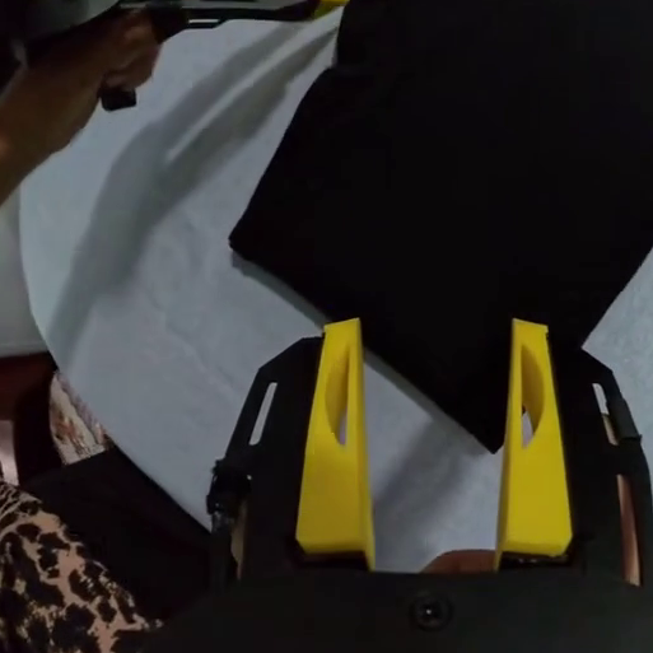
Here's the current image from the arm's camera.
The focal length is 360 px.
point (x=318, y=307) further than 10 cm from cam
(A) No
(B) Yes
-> B
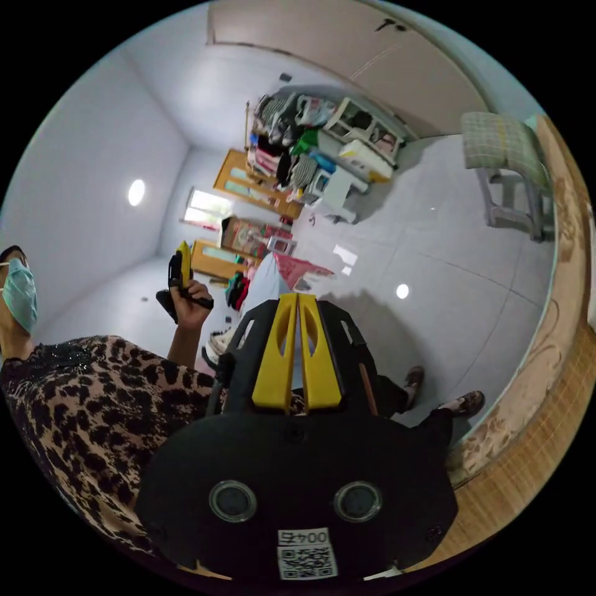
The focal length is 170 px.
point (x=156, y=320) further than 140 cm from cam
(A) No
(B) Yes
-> B
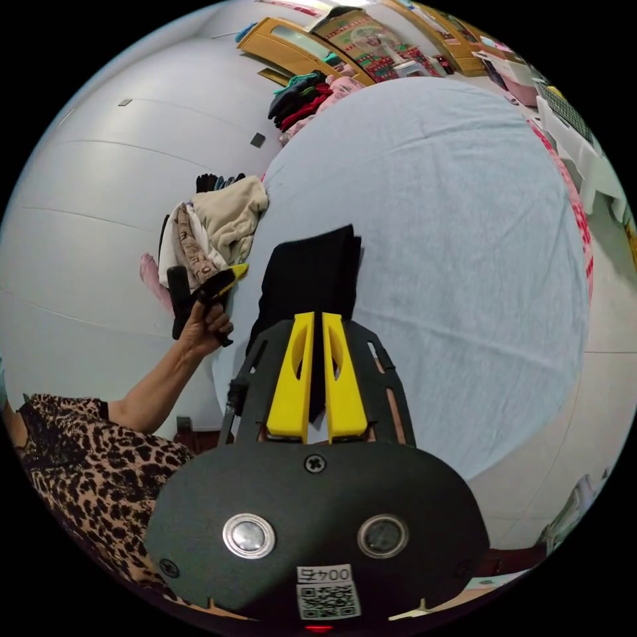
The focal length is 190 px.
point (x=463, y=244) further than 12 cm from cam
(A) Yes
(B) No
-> A
